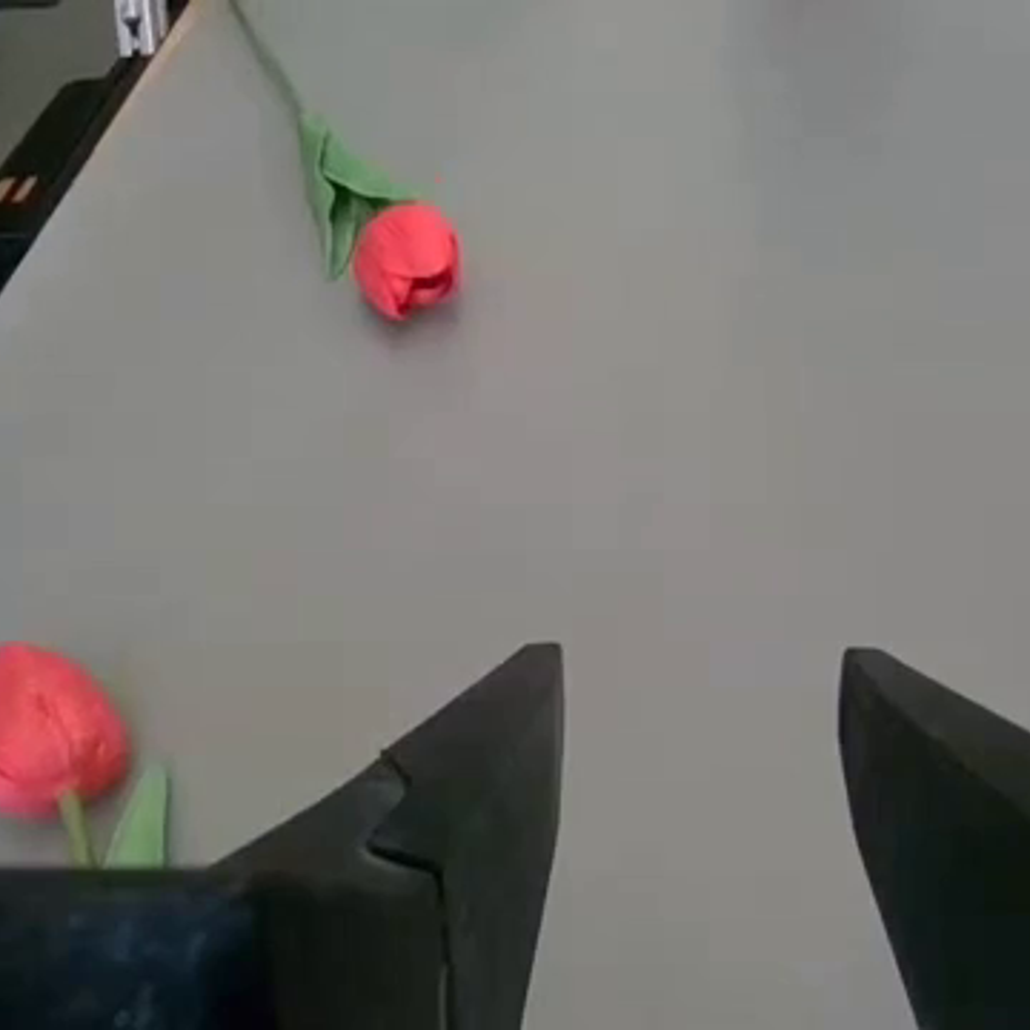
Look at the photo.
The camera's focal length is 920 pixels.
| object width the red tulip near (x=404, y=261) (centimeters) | 4 |
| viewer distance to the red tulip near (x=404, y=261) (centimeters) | 32 |
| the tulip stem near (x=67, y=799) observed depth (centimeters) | 22 |
